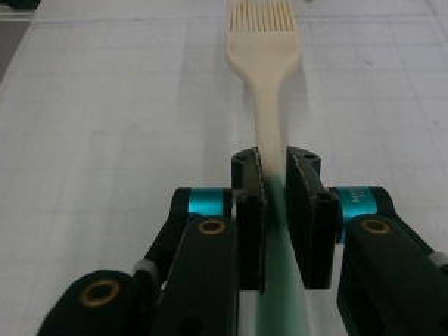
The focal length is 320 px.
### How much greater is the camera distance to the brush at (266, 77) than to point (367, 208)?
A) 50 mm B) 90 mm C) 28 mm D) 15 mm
A

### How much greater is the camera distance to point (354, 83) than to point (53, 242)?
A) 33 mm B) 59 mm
A

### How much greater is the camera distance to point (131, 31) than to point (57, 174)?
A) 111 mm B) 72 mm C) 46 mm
C

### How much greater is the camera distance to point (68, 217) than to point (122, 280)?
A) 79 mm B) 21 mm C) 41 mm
A

